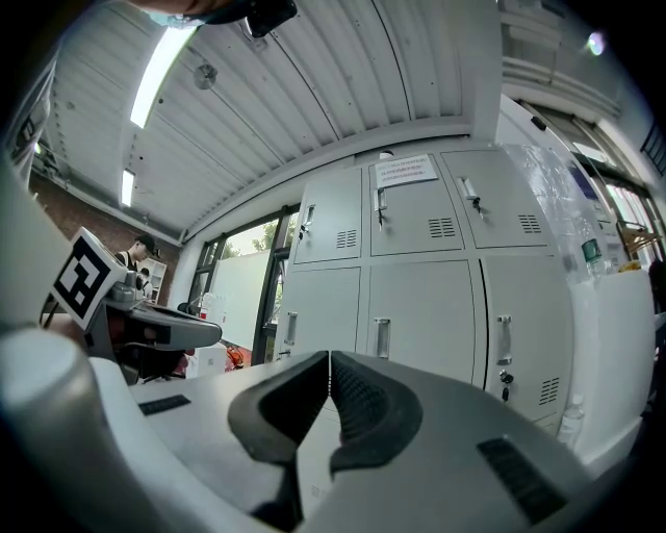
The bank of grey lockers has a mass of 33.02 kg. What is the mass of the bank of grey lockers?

33.02 kg

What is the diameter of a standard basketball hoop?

18 inches (about 46 cm)

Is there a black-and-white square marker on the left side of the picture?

Yes, there is a black-and-white square marker on the left.

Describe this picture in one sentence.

A wide-angle view past a gripper's dark jaws shows a bank of pale grey metal lockers in a room with a white ribbed ceiling, with a person in a dark cap off to the left.

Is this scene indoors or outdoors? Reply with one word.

Indoors

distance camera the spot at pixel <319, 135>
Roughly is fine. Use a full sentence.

The picture puts the spot at pixel <319, 135> at a depth of 52 inches.

